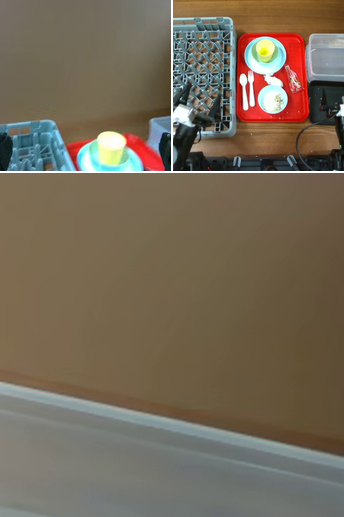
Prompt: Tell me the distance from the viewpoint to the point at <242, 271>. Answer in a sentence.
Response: Along the camera's viewing axis, the point at <242, 271> is 60.2 centimeters out.

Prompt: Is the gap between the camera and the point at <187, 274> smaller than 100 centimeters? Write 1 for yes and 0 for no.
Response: 1

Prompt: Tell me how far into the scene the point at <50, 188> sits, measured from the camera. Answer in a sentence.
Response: The depth of the point at <50, 188> is 55.2 centimeters.

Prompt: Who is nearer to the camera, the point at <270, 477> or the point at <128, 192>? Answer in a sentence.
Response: Of the point at <270, 477> and the point at <128, 192>, the lower depth value goes to the point at <270, 477>.

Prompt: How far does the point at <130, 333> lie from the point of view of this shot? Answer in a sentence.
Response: In this image, the depth of the point at <130, 333> is roughly 61.1 centimeters.

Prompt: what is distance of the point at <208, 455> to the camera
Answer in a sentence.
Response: The depth of the point at <208, 455> is 36.1 centimeters.

